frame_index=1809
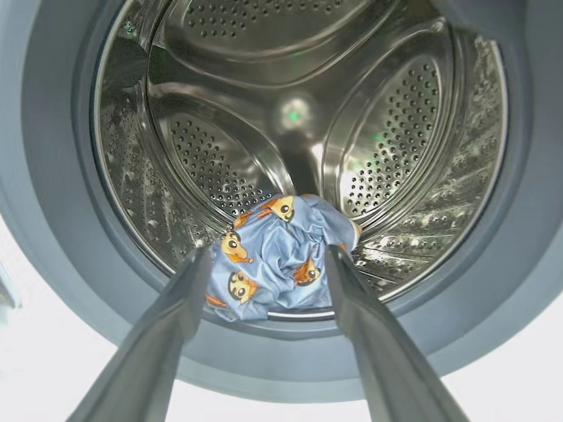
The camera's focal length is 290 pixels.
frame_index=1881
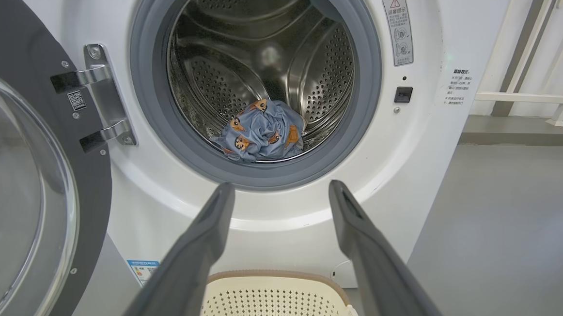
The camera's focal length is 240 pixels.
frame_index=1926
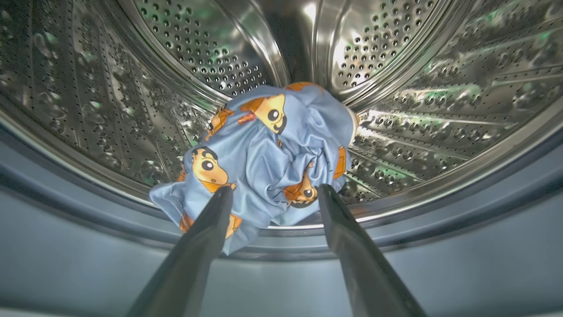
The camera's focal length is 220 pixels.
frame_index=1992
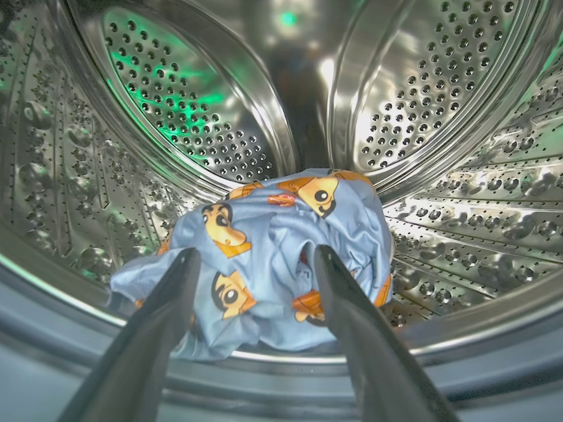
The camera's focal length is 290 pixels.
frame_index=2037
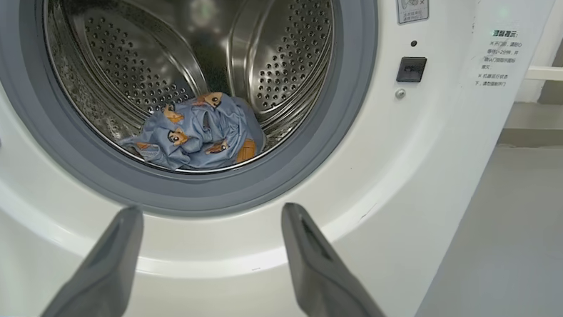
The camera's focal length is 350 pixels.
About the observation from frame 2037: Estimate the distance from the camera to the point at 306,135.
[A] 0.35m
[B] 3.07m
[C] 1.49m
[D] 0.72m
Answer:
[A] 0.35m
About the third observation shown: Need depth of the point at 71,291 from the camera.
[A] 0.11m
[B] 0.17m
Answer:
[A] 0.11m
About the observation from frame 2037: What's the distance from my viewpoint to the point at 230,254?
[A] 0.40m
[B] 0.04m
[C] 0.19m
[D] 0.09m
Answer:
[A] 0.40m
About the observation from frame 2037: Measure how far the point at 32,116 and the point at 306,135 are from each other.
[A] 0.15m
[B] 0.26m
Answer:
[B] 0.26m
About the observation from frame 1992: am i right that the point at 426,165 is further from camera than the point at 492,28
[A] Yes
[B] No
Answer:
[A] Yes
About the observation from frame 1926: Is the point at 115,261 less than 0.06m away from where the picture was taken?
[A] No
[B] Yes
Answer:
[A] No
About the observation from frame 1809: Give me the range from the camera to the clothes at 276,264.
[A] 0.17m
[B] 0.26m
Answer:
[B] 0.26m
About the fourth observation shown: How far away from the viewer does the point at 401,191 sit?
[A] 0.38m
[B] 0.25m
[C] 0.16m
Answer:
[A] 0.38m
